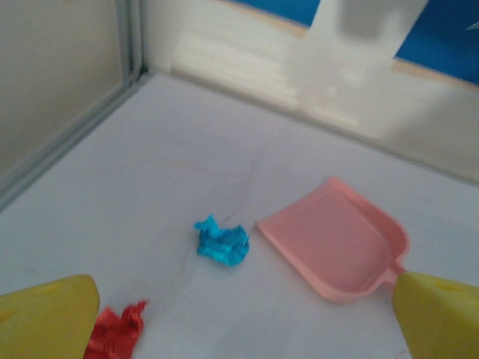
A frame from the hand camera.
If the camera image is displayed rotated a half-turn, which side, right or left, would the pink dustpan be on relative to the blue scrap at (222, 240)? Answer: Left
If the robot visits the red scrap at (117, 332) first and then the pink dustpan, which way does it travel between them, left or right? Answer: Right
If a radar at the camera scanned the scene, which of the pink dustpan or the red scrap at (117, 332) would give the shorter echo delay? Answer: The red scrap
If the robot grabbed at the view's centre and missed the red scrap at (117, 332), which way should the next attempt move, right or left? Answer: Left
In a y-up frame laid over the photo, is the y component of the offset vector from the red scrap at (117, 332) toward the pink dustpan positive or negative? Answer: Positive
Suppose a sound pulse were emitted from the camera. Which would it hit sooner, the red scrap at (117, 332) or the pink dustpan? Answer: The red scrap
